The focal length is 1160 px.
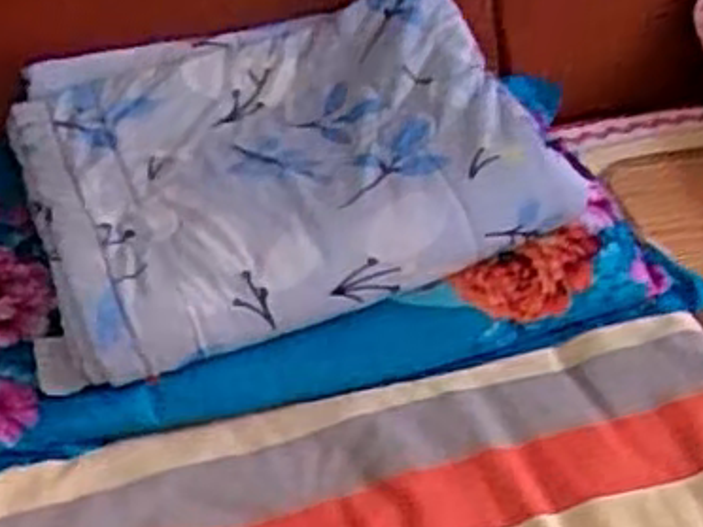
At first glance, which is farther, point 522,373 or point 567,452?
point 522,373

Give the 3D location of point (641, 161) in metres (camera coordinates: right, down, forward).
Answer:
(0.322, -0.113, 1.277)

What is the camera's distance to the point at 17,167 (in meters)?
1.12

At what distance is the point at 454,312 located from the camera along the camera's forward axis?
3.400 ft

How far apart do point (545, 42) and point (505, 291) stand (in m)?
0.53

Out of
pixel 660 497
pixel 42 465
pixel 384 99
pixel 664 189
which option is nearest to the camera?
pixel 660 497

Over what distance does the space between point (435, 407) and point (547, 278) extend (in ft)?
0.53

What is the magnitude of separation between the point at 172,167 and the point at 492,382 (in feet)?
1.17

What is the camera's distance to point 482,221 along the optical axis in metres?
1.03

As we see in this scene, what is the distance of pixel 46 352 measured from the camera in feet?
3.25

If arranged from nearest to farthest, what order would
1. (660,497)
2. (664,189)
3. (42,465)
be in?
(660,497)
(42,465)
(664,189)

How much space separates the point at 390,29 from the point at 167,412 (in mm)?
468

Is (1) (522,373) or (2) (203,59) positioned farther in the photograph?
(2) (203,59)

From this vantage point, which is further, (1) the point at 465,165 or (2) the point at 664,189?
(2) the point at 664,189

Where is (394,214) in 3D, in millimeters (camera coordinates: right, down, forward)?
(37, -42, 998)

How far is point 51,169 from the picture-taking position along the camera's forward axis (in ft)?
3.50

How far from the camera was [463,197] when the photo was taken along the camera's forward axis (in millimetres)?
1027

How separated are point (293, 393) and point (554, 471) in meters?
0.24

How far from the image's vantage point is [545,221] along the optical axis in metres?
1.06

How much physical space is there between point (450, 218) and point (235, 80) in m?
0.29

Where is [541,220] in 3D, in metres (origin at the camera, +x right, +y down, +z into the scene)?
(0.174, -0.040, 1.056)

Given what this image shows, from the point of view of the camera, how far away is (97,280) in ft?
3.21

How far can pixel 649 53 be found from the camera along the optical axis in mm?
1430
